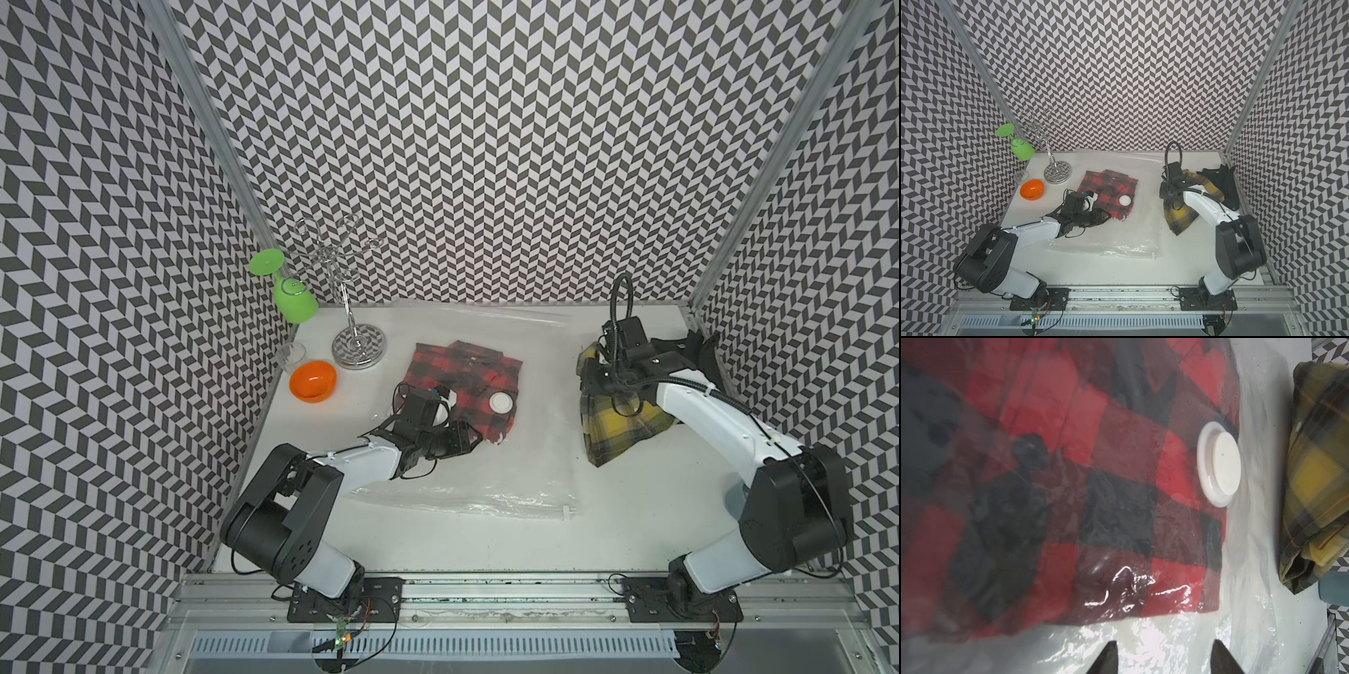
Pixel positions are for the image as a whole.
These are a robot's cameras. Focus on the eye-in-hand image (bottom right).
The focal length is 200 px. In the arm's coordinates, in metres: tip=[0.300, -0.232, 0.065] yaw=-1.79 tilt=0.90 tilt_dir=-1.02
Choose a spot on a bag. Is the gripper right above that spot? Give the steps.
Bag: pixel (1160, 634)
Where the gripper would land: (1107, 618)
Gap right in the image ≈ 0.051 m
Gap up in the image ≈ -0.022 m
Image right, in the arm's axes = (cos(yaw), sin(yaw)) = (cos(-1.79), sin(-1.79)) = (-0.217, -0.976)
Image up, in the arm's axes = (-sin(yaw), cos(yaw)) = (0.976, -0.217)
Move = gap right · image right + gap up · image up = 0.051 · (-0.217, -0.976) + (-0.022) · (0.976, -0.217) = (-0.033, -0.045) m
Goal = tip + move = (0.300, -0.232) + (-0.033, -0.045) = (0.267, -0.277) m
Length of the move = √((-0.033)² + (-0.045)²) = 0.056 m
Lined up (within 0.02 m)? 0.056 ≥ 0.02, so no
